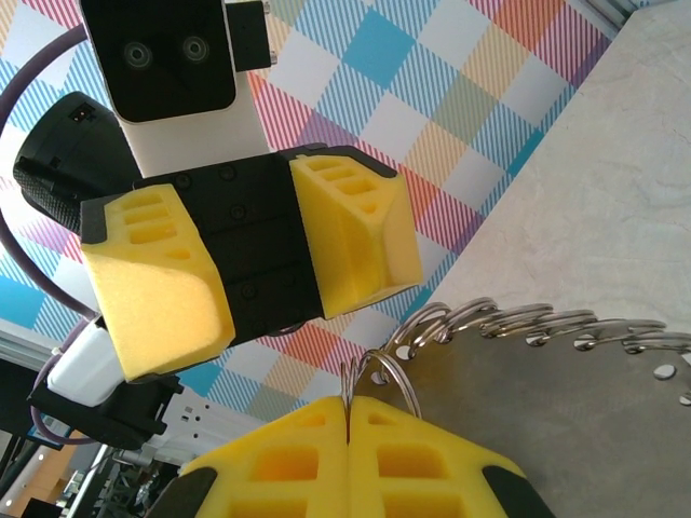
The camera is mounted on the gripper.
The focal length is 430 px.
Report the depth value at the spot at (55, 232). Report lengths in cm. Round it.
72
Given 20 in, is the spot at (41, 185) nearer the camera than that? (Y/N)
Y
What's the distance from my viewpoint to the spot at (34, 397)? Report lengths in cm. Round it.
41
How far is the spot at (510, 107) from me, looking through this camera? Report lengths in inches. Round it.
28
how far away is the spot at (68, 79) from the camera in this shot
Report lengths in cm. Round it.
64
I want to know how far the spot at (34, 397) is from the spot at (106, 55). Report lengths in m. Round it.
0.41
